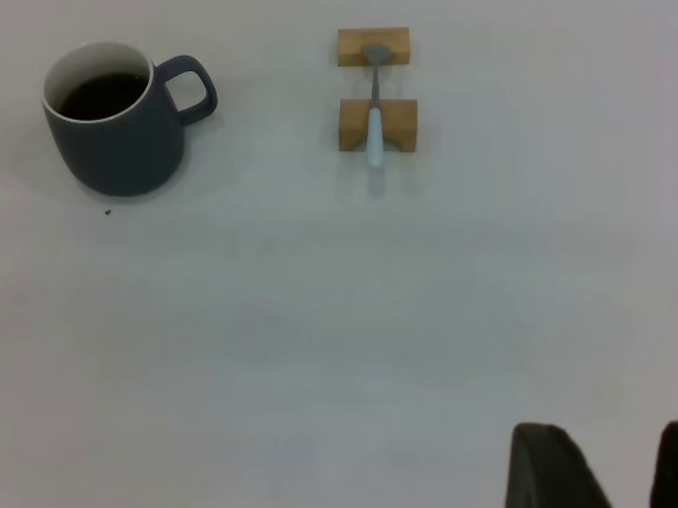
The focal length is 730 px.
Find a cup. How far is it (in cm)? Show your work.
Location: (118, 134)
Endpoints: (112, 195), (138, 51)
Apparent size = sqrt((138 - 112)^2 + (195 - 51)^2) = 146 px
Real size ≈ 11.1 cm
Distance from the camera = focal length * real size / apparent size = 730 * 11.1 / 146 = 55.5 cm
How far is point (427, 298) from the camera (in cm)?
53.1
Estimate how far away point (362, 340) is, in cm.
51.6
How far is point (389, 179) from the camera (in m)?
0.584
